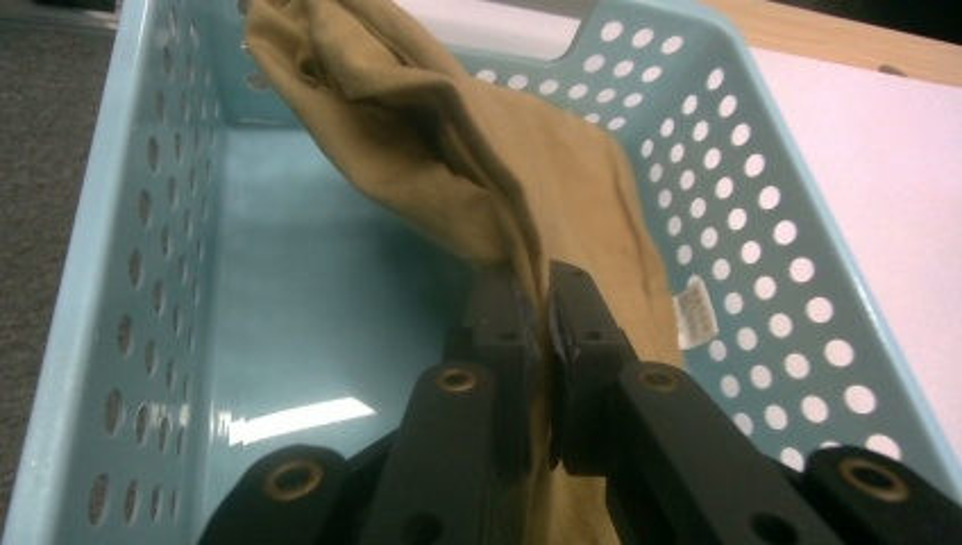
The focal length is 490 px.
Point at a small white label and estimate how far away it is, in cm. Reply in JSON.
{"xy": [695, 312], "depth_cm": 21.5}
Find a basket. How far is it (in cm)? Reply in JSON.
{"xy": [125, 248], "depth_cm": 10.1}
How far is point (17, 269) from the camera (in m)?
0.745
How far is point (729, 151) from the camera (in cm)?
20.1
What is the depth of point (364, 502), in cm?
6.4
